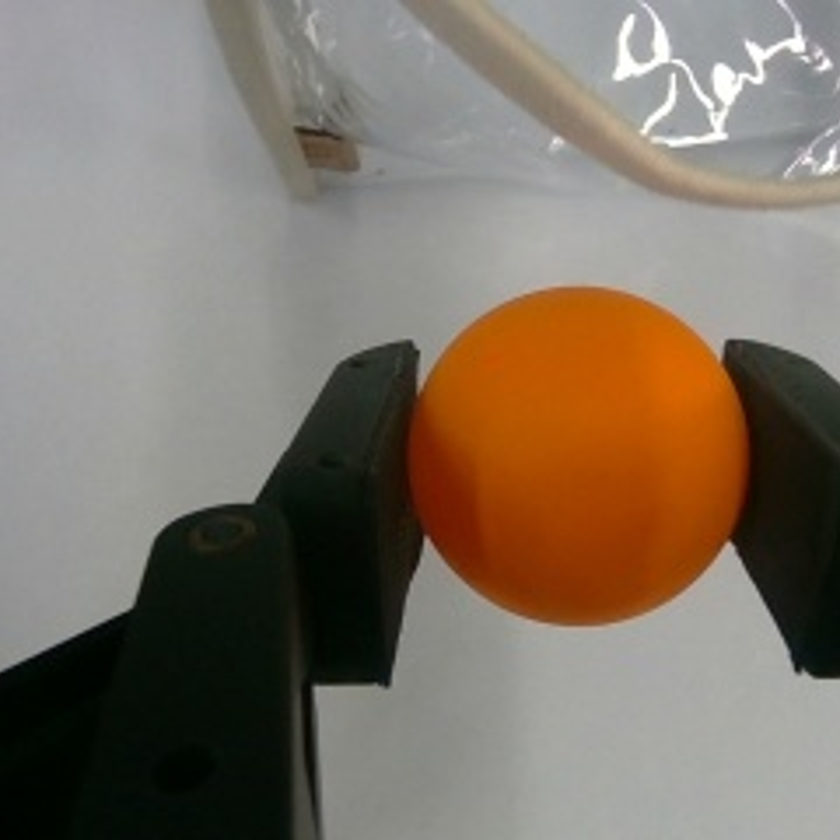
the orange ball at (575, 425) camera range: 3 inches
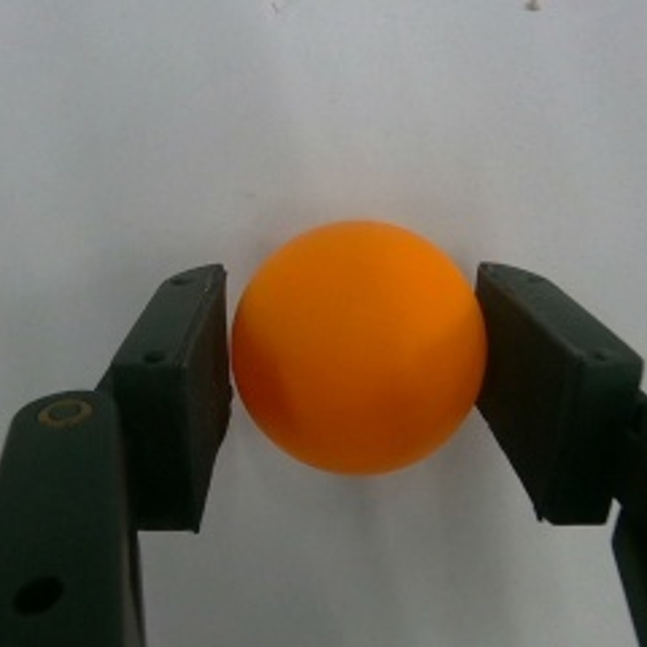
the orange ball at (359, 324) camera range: 3 inches
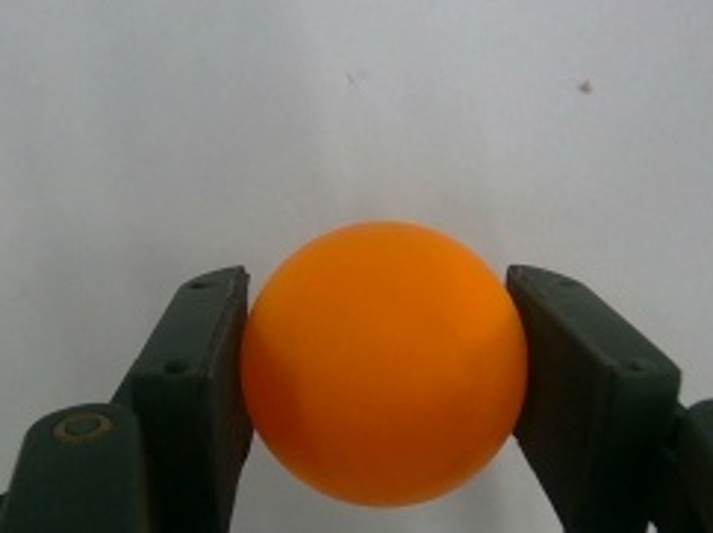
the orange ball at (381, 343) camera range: 3 inches
